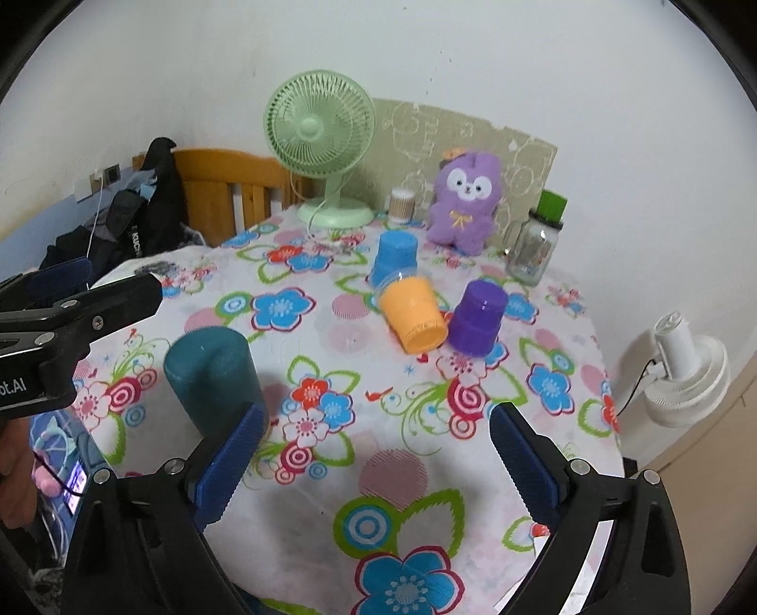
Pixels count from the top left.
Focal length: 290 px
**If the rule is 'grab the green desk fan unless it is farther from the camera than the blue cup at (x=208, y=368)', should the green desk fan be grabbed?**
No

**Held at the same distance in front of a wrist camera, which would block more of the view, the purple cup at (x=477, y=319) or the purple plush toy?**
The purple plush toy

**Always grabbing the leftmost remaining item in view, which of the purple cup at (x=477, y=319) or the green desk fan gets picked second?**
The purple cup

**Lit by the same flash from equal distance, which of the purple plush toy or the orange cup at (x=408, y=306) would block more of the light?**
The purple plush toy

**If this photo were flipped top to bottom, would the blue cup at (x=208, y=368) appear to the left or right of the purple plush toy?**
Left

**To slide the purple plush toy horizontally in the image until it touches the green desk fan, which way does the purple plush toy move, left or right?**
Left

